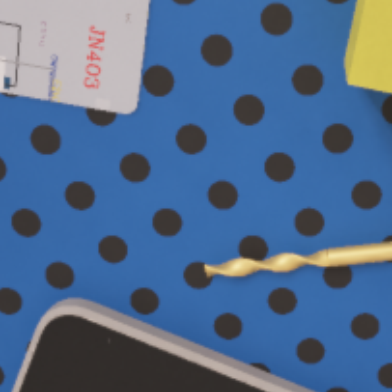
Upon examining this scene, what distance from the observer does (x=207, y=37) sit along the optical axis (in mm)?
205

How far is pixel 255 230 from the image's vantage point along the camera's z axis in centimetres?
21.7

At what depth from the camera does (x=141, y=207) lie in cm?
22.1

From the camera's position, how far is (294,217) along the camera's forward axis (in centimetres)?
21.5

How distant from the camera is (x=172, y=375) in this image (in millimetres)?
225

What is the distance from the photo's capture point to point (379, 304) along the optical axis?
8.58 inches

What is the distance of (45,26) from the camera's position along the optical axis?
21.0 centimetres
